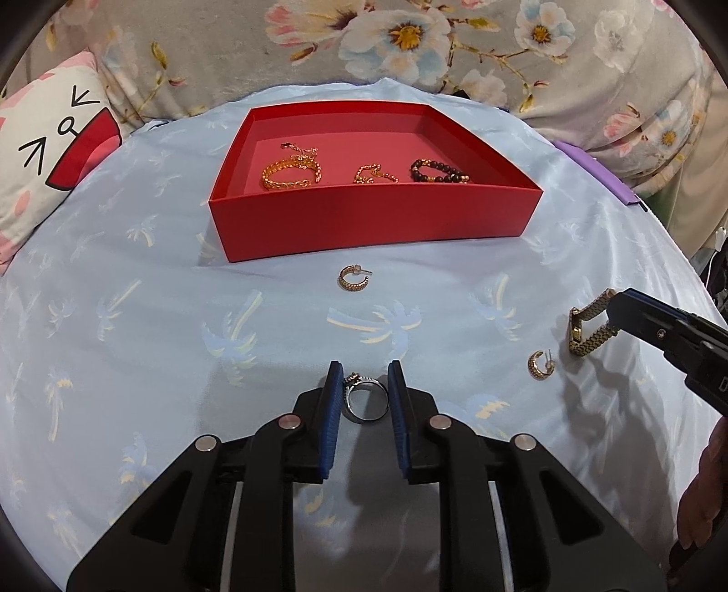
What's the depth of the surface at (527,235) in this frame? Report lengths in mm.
223 mm from the camera.
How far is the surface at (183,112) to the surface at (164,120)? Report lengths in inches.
Best guess: 1.8 in.
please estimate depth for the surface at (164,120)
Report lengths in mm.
Close to 388 mm.
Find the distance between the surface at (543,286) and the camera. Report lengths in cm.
It's roughly 18.3 cm from the lens.
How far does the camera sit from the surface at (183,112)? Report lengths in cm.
39.7 cm.
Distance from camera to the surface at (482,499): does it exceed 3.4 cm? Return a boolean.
True
